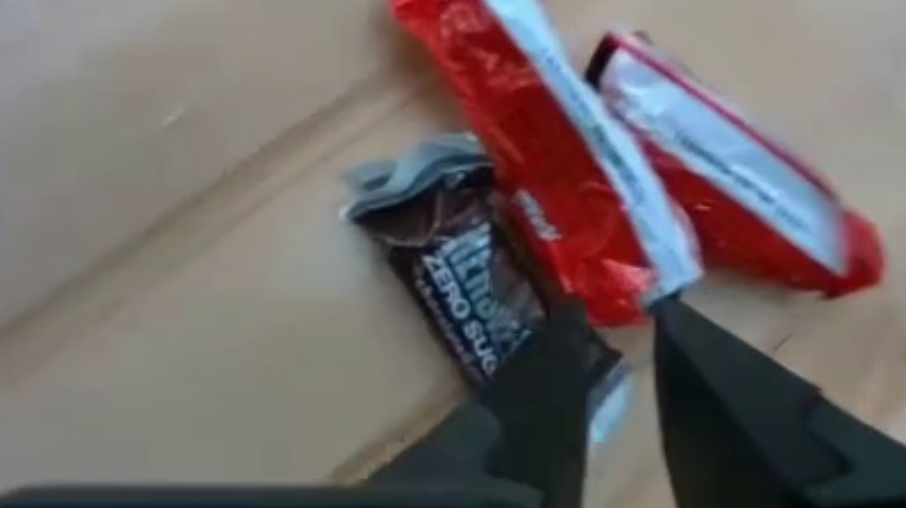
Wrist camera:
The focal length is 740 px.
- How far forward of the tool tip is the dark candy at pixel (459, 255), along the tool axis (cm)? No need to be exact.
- 4 centimeters
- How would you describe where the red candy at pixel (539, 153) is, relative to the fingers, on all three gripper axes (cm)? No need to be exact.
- left 1 centimeter, up 1 centimeter and forward 5 centimeters
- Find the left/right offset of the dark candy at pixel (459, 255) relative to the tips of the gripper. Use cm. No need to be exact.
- left 3 centimeters
